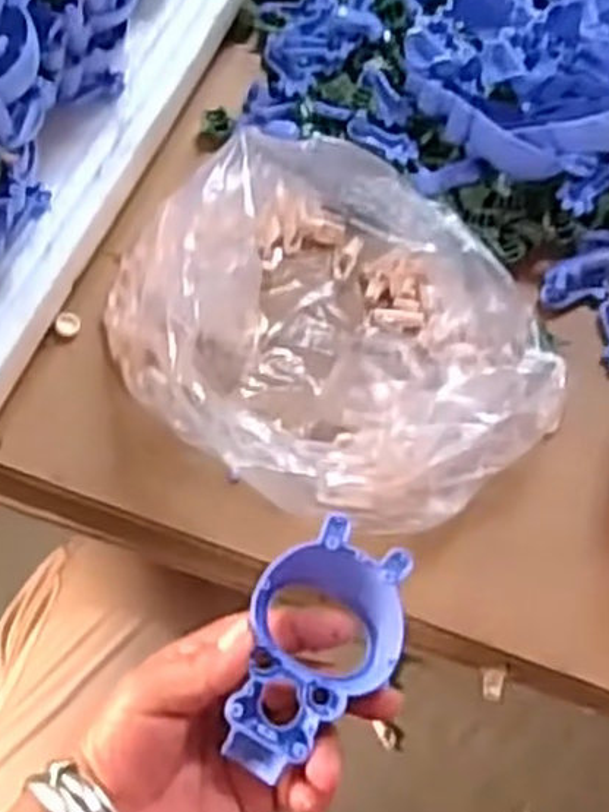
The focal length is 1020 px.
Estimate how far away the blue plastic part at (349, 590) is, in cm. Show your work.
Edges: (339, 516), (275, 785)
Real size ≈ 11.2 cm
Size in pixels = √((339 − 275)² + (785 − 516)²) = 277 px
Distance from the camera = focal length × real size / size in pixels = 1020 × 11.2 / 277 = 41.2 cm
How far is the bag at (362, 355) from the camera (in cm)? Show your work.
Edges: (165, 201), (519, 459)
Real size ≈ 21.2 cm
Size in pixels = √((519 − 165)² + (459 − 201)²) = 438 px
Distance from the camera = focal length × real size / size in pixels = 1020 × 21.2 / 438 = 49.4 cm
